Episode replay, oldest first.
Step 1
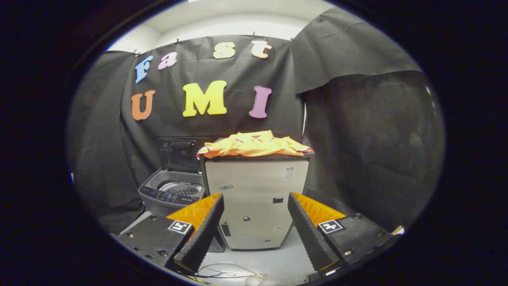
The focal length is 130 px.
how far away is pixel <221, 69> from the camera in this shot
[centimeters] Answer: 83.4 centimeters.
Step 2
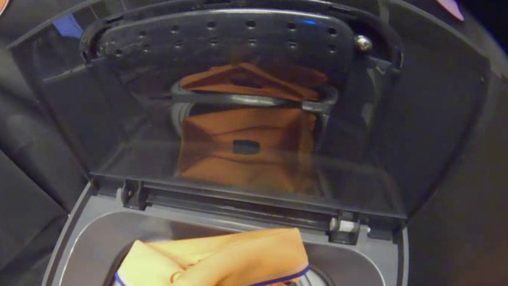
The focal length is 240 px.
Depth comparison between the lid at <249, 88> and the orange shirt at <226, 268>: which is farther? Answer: The lid.
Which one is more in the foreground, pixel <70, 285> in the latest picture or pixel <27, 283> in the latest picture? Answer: Pixel <70, 285> in the latest picture.
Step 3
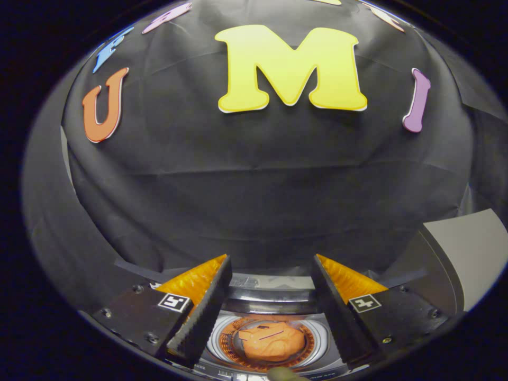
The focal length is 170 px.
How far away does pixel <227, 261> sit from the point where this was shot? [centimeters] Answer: 14.1 centimeters.
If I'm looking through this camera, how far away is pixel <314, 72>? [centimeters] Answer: 28.3 centimeters.
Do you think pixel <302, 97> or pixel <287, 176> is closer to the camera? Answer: Pixel <302, 97>.
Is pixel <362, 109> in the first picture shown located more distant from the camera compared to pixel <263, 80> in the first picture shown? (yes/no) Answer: No.
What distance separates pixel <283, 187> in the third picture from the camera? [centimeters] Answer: 47.7 centimeters.
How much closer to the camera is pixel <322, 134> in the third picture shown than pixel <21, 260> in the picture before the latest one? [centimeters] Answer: 11.2 centimeters.
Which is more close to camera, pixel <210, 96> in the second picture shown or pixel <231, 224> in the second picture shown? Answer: Pixel <210, 96> in the second picture shown.
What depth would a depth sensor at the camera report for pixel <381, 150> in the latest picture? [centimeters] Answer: 38.6 centimeters.
